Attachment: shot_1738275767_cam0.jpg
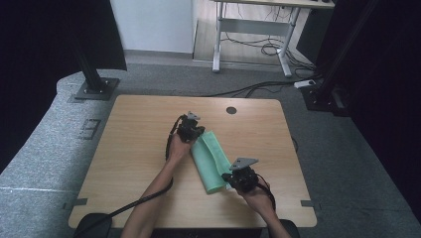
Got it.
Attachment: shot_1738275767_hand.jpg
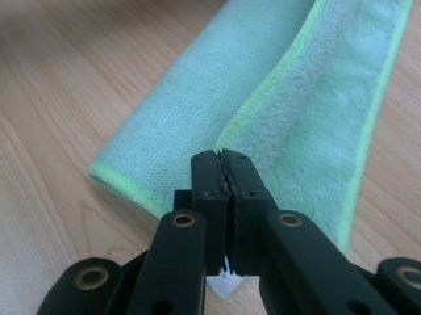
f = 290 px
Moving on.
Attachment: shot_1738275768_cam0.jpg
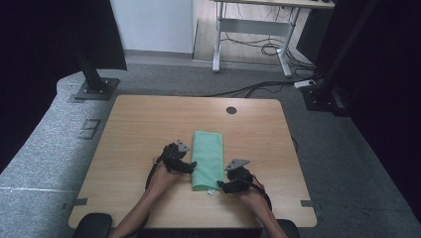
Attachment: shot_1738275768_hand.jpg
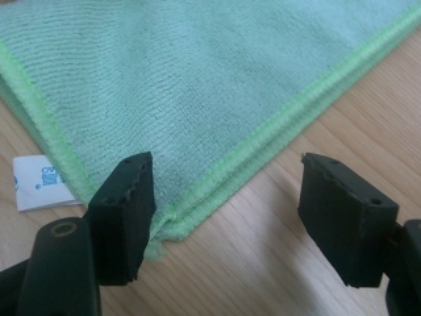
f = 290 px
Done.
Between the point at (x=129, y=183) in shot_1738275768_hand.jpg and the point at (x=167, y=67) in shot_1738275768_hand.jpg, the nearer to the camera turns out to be the point at (x=129, y=183) in shot_1738275768_hand.jpg.
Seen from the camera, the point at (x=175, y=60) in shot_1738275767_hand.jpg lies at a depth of 20.1 centimeters.
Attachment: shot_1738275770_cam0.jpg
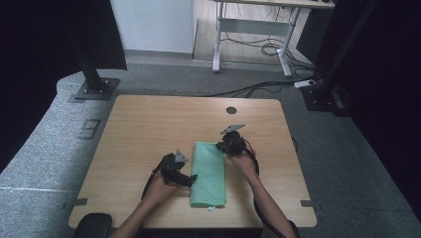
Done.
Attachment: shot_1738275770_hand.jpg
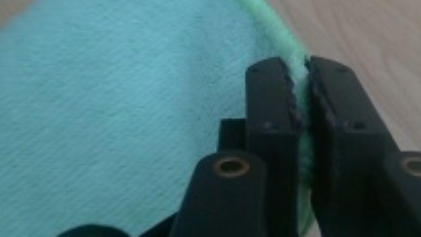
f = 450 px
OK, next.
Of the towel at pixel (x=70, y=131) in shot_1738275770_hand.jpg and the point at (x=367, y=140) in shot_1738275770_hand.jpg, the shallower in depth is the point at (x=367, y=140) in shot_1738275770_hand.jpg.
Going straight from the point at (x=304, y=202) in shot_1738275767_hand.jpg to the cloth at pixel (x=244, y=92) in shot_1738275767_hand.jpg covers 8.0 centimeters.
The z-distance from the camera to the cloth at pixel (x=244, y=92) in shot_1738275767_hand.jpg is 18.8 centimeters.
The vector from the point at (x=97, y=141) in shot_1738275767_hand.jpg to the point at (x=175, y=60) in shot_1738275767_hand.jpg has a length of 7.9 centimeters.
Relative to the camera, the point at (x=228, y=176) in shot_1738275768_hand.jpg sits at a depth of 10.5 centimeters.
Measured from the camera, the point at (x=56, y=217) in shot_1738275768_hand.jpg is 10.5 centimeters away.
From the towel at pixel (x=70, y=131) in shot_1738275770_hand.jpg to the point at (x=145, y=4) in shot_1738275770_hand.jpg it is 4.7 centimeters.
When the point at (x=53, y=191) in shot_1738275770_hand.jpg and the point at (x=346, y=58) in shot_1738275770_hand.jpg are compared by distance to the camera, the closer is the point at (x=53, y=191) in shot_1738275770_hand.jpg.
